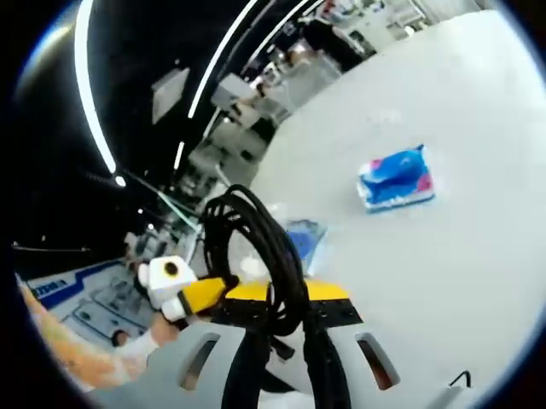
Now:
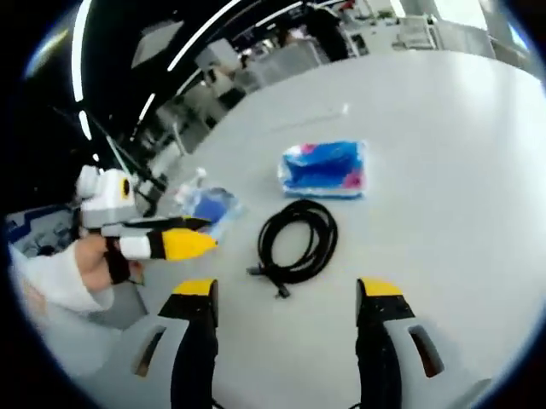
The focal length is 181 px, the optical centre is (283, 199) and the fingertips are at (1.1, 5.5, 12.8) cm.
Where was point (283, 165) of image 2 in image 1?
[362, 185]
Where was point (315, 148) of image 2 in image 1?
[381, 162]
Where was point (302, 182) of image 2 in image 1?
[382, 196]
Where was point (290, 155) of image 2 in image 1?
[364, 174]
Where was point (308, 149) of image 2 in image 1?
[375, 164]
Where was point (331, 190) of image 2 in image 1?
[409, 197]
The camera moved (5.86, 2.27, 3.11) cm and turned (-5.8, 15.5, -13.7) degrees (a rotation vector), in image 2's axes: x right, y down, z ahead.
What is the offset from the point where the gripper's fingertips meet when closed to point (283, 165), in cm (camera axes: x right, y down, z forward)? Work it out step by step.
In image 1: (362, 185)
Lens distortion: too large to triangulate
Depth ≈ 28.9 cm
Right of the camera = (x − centre x) × depth ÷ focal length = (283 − 283) × 28.9 ÷ 181 = 0.0 cm
Down from the camera = (y − centre y) × depth ÷ focal length = (165 − 199) × 28.9 ÷ 181 = -5.4 cm
Offset = (right, down, depth) − fingertips = (0.0, -5.4, 28.9) − (1.1, 5.5, 12.8) = (-1.1, -10.9, 16.1) cm
Between the fingers? no
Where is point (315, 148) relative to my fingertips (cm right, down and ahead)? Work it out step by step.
In image 1: (381, 162)
Lens distortion: too large to triangulate
Depth ≈ 29.8 cm
Right of the camera ≈ 5.5 cm
Down from the camera ≈ -8.7 cm
Offset = (right, down, depth) − fingertips = (5.5, -8.7, 29.8) − (1.1, 5.5, 12.8) = (4.4, -14.2, 17.0) cm
Between the fingers? no
